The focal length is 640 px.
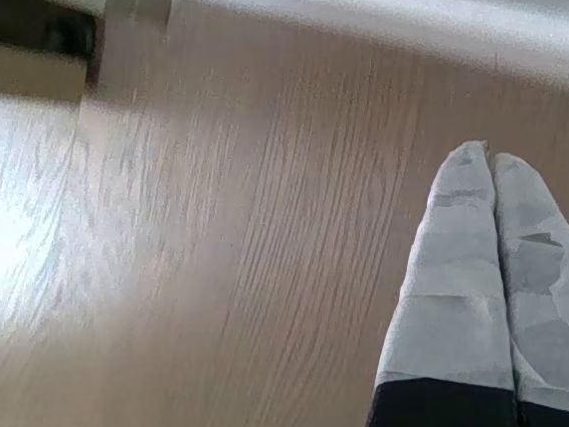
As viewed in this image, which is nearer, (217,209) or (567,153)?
(567,153)

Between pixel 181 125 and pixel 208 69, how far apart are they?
0.055 metres

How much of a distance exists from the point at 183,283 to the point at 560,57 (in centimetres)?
38.2

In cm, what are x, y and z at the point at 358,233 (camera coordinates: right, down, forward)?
(5.1, 1.3, 43.3)

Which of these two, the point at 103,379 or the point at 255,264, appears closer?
the point at 255,264

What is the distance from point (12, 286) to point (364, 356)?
1.568 feet

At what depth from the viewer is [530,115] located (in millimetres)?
344

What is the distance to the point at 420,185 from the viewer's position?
0.397 m

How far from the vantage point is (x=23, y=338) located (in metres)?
0.757

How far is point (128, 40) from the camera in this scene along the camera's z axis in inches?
23.94

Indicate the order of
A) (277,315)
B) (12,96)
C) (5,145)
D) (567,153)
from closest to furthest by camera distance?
(567,153) → (277,315) → (12,96) → (5,145)

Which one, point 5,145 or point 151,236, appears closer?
point 151,236

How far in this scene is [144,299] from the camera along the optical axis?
1.981ft

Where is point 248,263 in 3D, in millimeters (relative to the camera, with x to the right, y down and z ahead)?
(-25, 38, 510)

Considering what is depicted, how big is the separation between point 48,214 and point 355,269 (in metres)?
0.396

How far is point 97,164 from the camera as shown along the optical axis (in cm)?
64.9

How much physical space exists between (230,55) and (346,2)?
0.589 feet

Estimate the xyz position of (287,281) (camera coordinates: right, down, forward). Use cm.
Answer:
(0.5, 4.9, 48.1)

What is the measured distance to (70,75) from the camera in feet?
2.090

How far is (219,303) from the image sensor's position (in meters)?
0.534

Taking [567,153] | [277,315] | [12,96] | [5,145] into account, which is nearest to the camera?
[567,153]

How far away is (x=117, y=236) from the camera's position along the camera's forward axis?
631mm

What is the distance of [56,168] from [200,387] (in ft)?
0.935
